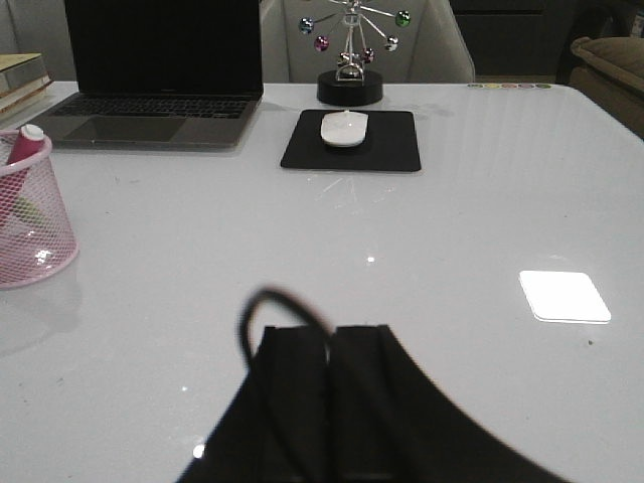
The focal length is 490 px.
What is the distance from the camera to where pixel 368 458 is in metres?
0.074

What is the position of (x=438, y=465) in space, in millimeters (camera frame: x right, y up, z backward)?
(16, -32, -68)

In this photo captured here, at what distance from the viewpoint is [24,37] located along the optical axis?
112.2cm

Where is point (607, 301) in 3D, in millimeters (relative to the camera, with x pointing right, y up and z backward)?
(215, -53, -373)

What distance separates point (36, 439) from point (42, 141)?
21.1 cm

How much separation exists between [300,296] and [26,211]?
8.52 inches

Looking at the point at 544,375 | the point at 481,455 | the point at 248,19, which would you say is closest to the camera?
the point at 481,455

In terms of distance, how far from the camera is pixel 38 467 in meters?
0.264

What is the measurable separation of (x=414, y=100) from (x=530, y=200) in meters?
0.336

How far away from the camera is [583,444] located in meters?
0.272

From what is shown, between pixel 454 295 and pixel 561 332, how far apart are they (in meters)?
0.076

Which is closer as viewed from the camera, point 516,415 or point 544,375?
point 516,415

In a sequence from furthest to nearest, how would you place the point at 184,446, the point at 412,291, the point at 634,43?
1. the point at 634,43
2. the point at 412,291
3. the point at 184,446

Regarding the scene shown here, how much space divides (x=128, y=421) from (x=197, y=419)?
4.0cm

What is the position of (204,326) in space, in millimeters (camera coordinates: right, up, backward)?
(-81, -69, -354)

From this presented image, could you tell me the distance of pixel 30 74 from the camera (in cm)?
77.0

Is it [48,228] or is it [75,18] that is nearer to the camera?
[48,228]

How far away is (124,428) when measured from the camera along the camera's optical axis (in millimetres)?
285

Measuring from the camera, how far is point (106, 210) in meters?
0.497

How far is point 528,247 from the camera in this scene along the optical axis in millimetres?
435

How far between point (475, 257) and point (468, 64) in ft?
1.911

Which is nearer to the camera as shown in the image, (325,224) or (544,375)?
(544,375)

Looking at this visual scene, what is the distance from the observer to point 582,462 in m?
0.263
